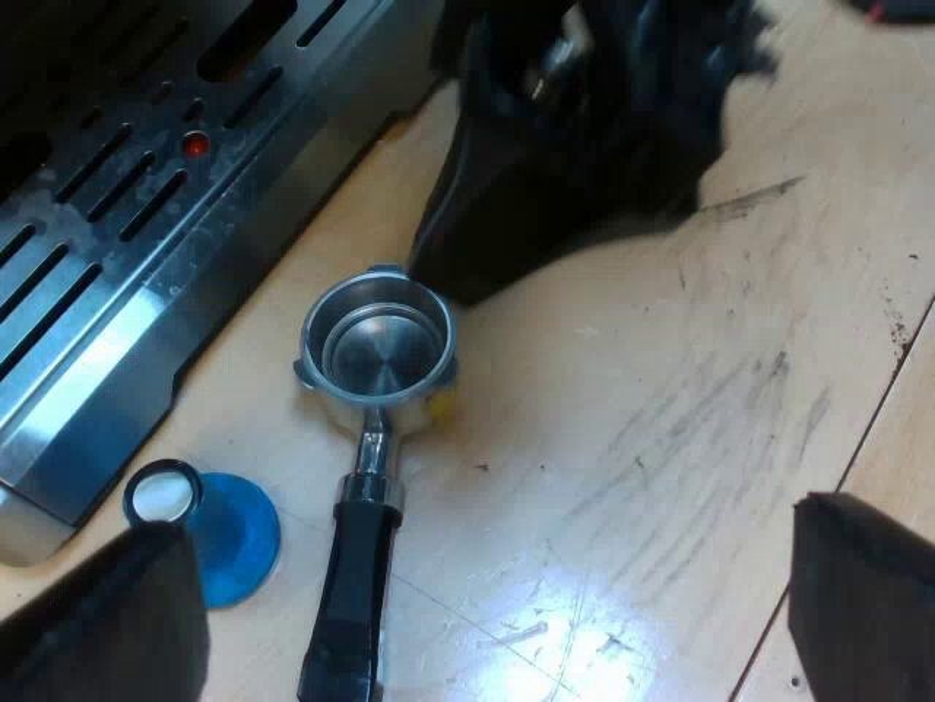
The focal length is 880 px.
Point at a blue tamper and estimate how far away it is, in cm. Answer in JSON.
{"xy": [228, 518], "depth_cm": 30.8}
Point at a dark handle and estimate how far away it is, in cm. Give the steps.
Location: (339, 666)
Edges: (322, 600), (381, 609)
Size in pixels = sqrt((381 - 322)^2 + (609 - 600)^2) = 60 px
Actual size: about 2.1 cm
Depth = focal length * actual size / size in pixels = 880 * 2.1 / 60 = 30.8 cm
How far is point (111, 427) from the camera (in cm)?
32.1
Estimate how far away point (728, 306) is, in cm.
38.7
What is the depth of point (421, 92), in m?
0.407
